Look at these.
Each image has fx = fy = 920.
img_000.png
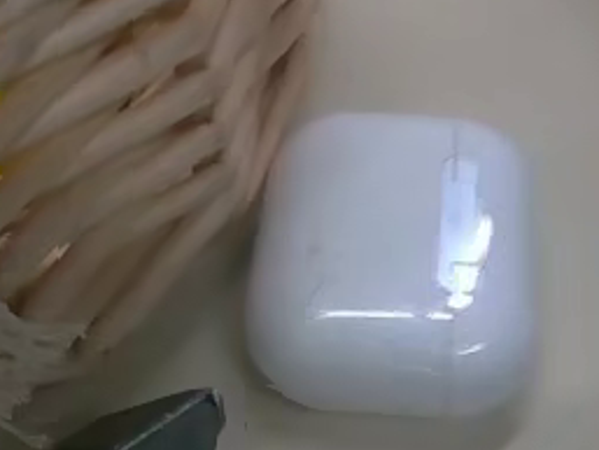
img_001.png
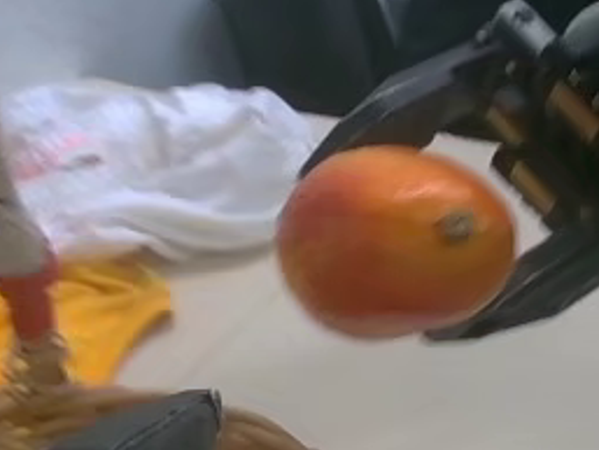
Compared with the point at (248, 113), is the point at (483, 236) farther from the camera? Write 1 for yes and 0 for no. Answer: 0
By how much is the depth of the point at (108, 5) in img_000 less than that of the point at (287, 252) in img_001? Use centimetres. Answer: 11
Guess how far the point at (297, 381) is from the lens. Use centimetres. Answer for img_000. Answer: 14
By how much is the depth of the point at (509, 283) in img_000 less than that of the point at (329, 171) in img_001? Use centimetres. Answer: 8
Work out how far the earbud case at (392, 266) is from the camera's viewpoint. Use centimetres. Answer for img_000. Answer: 15
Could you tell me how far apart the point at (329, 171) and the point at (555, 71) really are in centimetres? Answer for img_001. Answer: 8
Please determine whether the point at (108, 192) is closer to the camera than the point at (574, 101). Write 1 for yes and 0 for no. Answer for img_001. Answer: 0
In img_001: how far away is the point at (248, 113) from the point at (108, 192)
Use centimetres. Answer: 12
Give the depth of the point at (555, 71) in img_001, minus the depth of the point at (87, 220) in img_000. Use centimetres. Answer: 12
